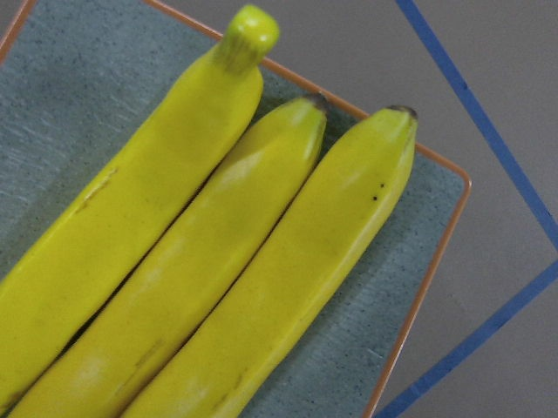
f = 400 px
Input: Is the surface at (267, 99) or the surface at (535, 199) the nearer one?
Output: the surface at (267, 99)
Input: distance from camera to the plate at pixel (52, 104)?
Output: 6.8 inches
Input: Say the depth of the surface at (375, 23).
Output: 9.8 inches
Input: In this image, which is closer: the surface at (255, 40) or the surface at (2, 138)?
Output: the surface at (255, 40)
